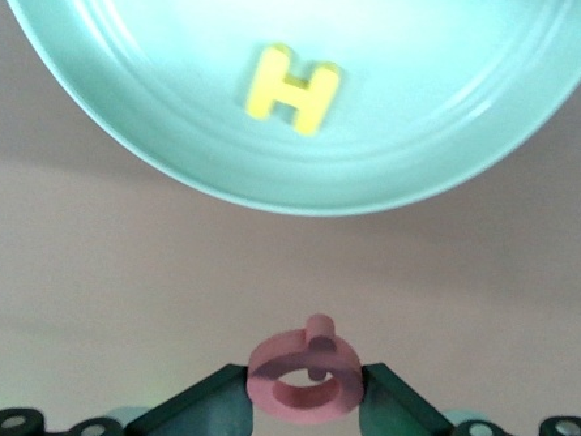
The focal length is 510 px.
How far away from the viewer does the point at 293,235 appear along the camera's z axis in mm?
266

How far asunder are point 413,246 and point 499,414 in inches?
7.43

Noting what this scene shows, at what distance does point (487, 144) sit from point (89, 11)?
15.7cm

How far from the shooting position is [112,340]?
0.335 metres

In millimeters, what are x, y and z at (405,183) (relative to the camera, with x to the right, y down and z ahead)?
(49, -15, 211)

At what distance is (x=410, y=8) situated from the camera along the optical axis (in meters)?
0.178

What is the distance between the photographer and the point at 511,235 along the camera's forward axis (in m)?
0.254

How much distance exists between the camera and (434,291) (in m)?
0.285

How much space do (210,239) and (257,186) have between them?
6.4 cm

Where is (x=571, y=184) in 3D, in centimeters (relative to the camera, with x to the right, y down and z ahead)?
(13.5, -1.6, 23.0)

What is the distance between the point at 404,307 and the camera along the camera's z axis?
0.295 metres

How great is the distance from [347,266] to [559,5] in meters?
0.163

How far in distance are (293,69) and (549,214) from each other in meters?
0.148

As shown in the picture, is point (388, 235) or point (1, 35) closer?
point (1, 35)

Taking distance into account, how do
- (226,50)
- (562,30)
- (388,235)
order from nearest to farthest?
1. (562,30)
2. (226,50)
3. (388,235)

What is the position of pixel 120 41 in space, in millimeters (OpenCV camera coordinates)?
(-63, -66, 193)

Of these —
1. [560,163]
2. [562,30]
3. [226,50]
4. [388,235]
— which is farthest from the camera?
[388,235]

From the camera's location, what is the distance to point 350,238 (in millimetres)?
263

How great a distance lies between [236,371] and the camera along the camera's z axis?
14.7cm

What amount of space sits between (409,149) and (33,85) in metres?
0.161

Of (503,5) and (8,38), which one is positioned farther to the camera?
(8,38)

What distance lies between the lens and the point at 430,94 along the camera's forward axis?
0.651 feet

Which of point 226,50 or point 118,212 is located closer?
point 226,50
